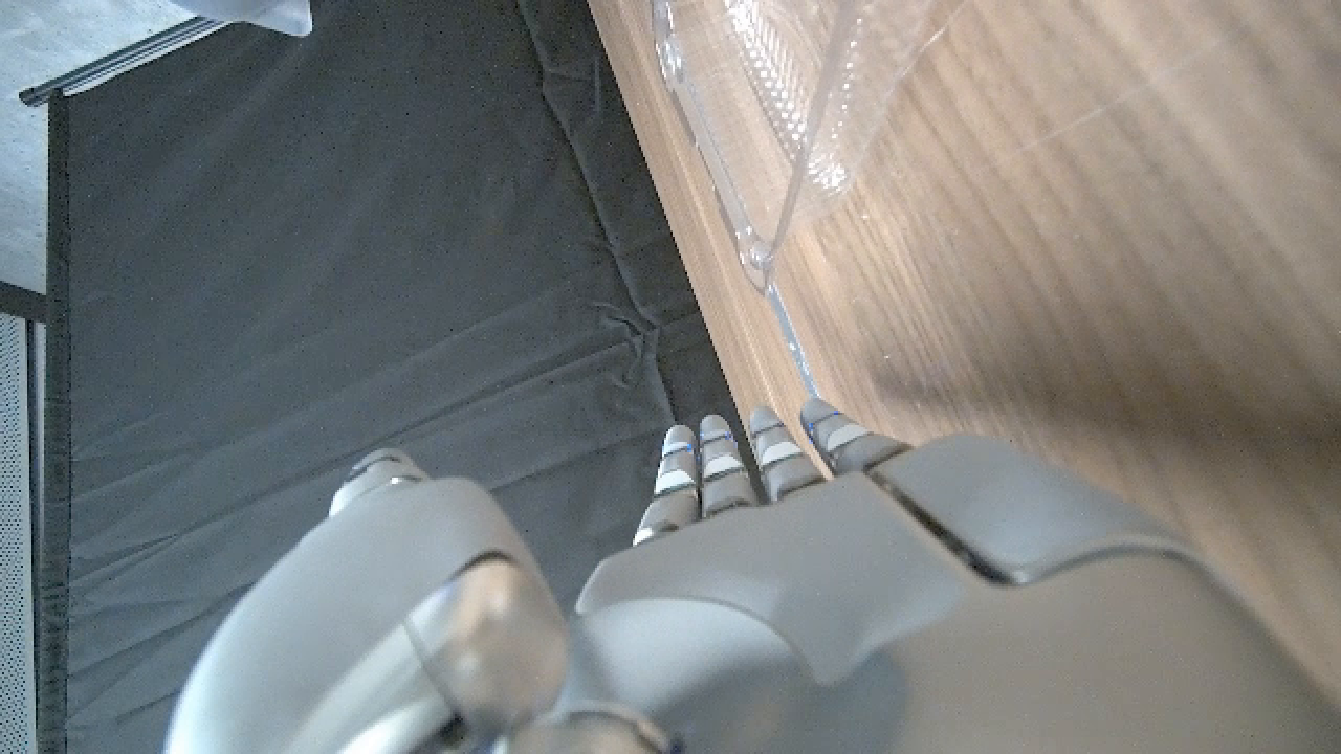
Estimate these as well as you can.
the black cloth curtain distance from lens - 63.5 cm.
